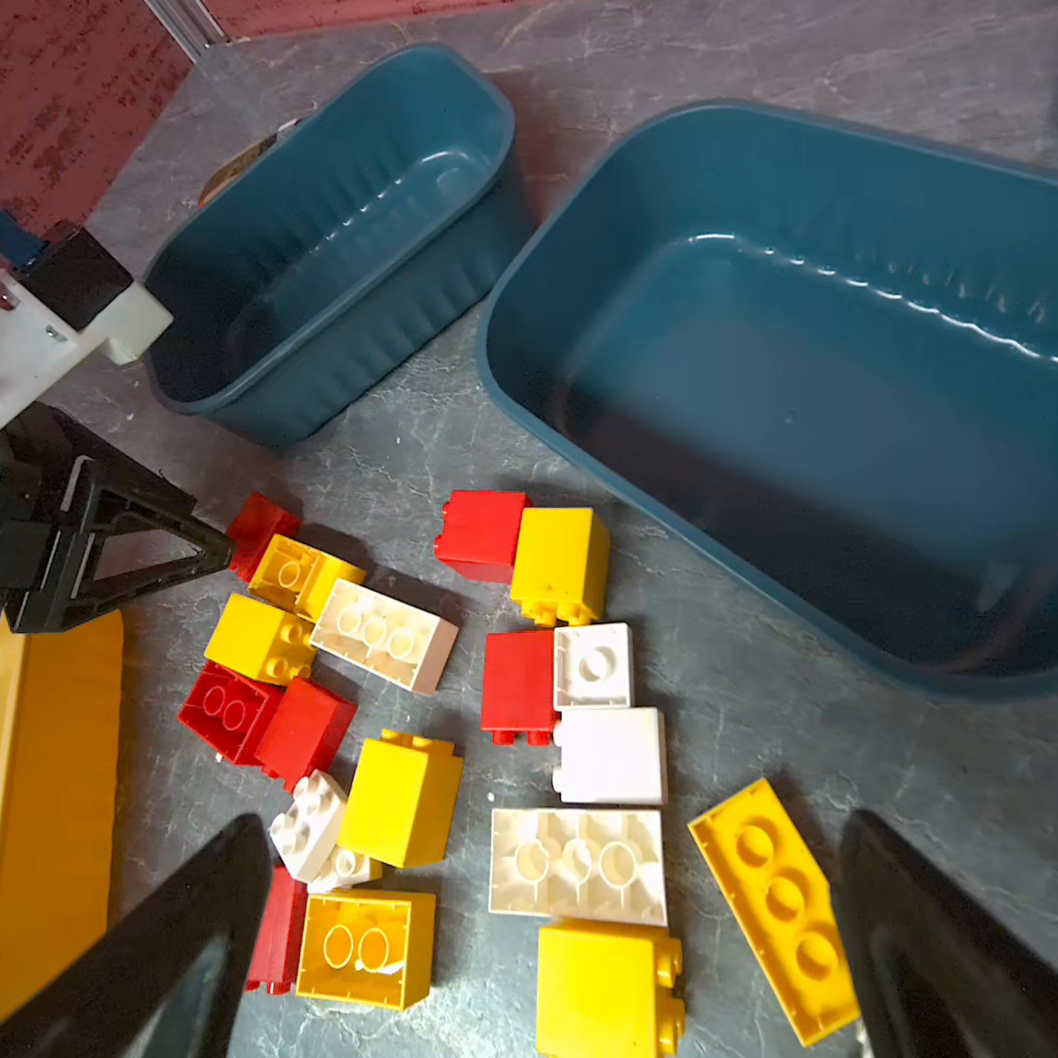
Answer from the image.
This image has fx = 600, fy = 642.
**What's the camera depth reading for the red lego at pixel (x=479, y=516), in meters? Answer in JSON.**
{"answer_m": 0.268}

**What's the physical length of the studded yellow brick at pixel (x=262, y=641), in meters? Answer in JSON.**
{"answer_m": 0.050}

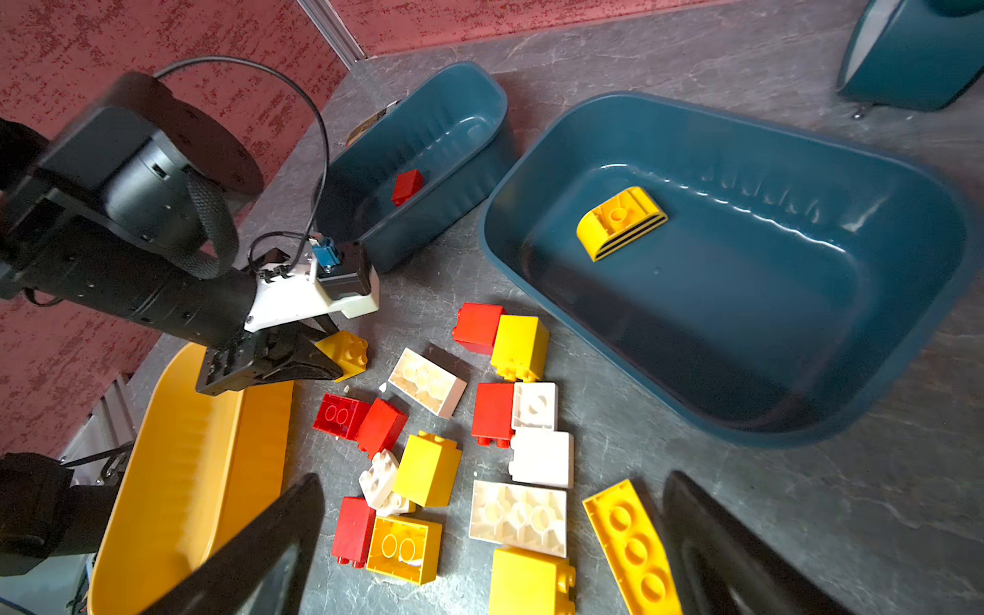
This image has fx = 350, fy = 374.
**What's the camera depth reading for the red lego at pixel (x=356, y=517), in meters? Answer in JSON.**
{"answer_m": 0.275}

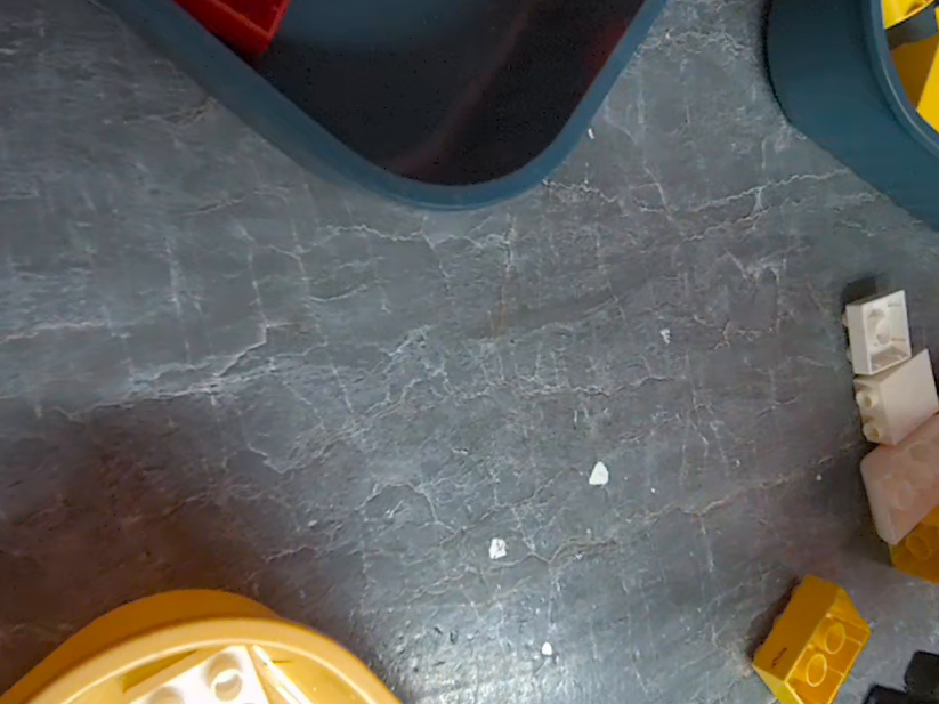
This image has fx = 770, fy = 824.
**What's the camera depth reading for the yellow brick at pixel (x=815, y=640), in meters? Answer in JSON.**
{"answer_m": 0.331}

